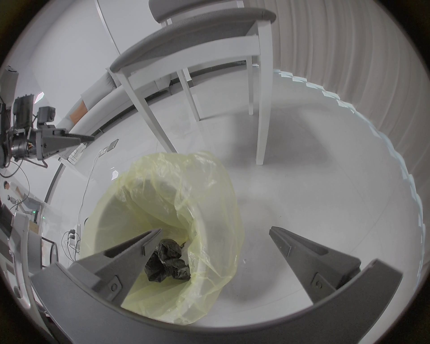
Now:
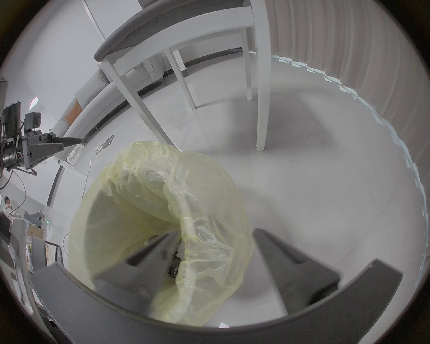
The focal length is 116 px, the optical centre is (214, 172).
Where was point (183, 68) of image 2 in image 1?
[189, 78]
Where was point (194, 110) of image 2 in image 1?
[198, 122]
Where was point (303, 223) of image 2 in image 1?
[297, 232]
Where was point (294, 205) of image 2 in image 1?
[289, 216]
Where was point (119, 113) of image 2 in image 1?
[124, 117]
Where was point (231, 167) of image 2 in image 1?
[232, 179]
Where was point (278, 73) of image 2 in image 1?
[279, 88]
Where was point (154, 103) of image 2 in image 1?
[159, 111]
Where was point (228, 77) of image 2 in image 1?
[231, 91]
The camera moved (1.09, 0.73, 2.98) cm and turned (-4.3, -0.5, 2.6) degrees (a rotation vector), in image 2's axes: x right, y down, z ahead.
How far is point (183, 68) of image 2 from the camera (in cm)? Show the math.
Same point in image 1: (189, 78)
Lens distortion: too large to triangulate
Depth ≈ 105.6 cm
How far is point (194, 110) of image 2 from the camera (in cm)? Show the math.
Same point in image 1: (198, 122)
Lens distortion: too large to triangulate
Depth ≈ 64.0 cm
